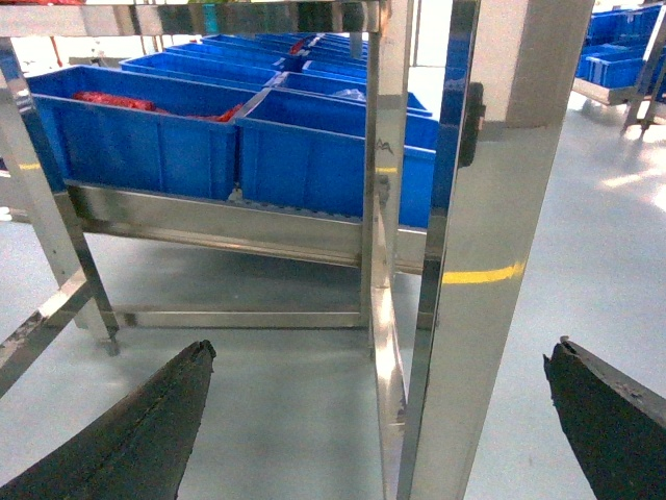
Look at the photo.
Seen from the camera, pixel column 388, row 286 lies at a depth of 78 centimetres.
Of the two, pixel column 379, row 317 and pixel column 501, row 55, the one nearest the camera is pixel column 501, row 55.
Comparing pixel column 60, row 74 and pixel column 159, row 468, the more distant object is pixel column 60, row 74.
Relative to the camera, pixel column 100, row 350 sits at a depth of 91 centimetres.
